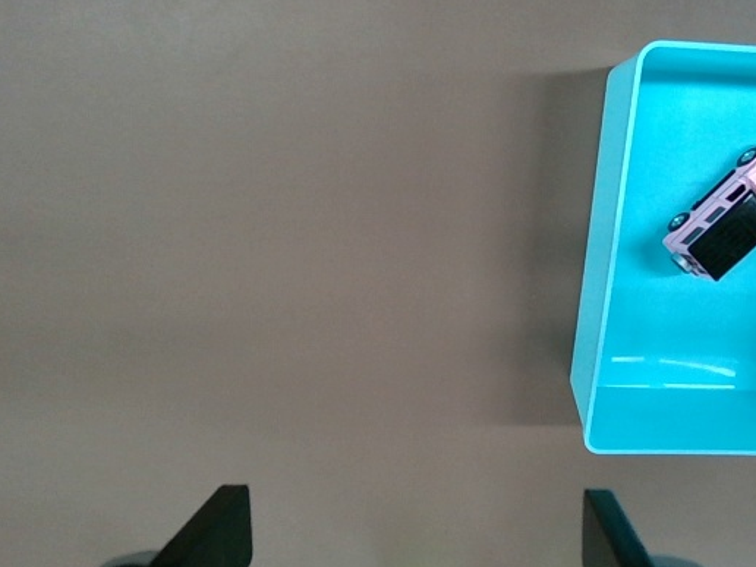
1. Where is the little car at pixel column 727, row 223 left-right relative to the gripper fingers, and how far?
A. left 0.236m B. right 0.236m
B
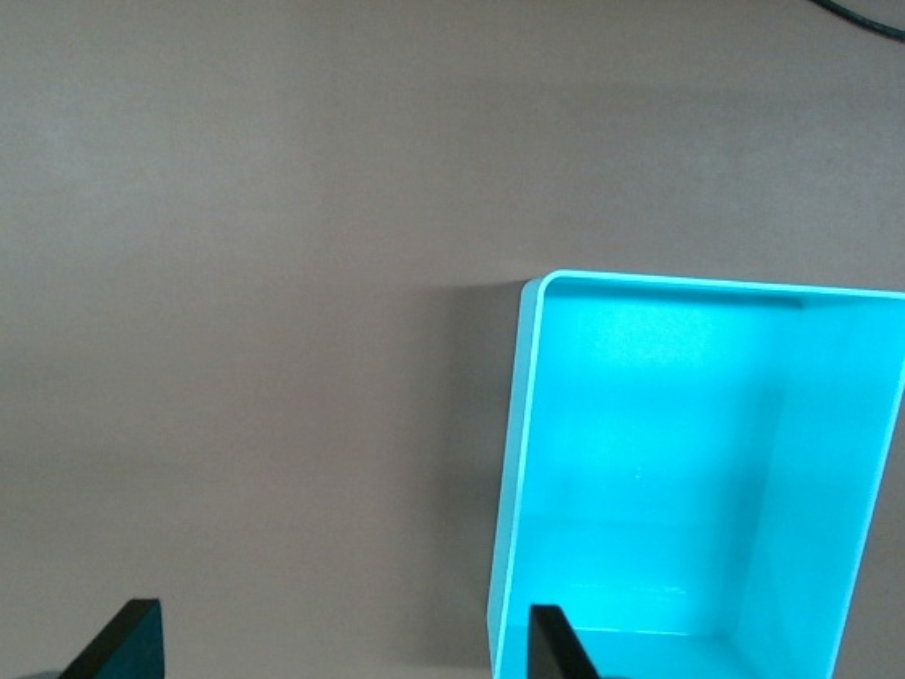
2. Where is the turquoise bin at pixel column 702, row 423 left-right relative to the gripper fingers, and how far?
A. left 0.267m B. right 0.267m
B
